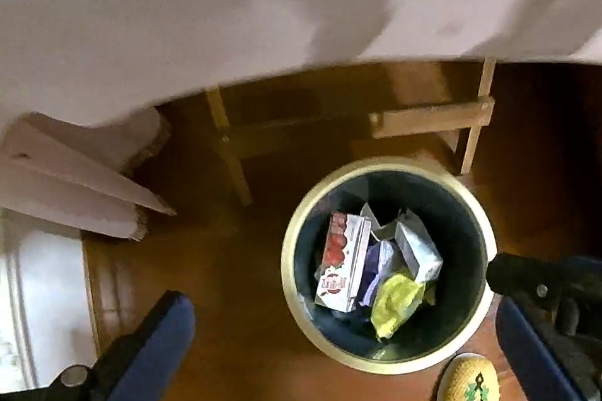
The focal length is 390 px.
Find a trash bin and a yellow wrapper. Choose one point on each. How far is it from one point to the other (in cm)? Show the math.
Trash bin: pixel (437, 330), depth ~ 44.6 cm
Yellow wrapper: pixel (399, 296), depth ~ 50.6 cm
Difference in the image plane ~ 5.0 cm
Depth difference = 50.6 - 44.6 = 6.0 cm
Total distance = sqrt(difference in the image plane**2 + depth difference**2) = sqrt(5.0**2 + 6.0**2) = 7.8 cm
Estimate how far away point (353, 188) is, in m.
0.517
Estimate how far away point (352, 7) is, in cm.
11.8
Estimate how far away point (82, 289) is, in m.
0.524
